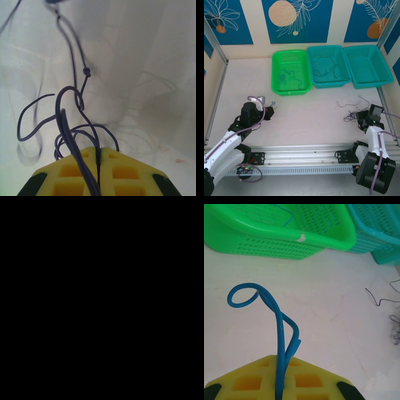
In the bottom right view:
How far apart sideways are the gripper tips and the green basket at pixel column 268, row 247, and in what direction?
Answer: Left: 0.6 in
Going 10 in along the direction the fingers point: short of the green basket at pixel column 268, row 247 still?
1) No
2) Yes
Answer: 1
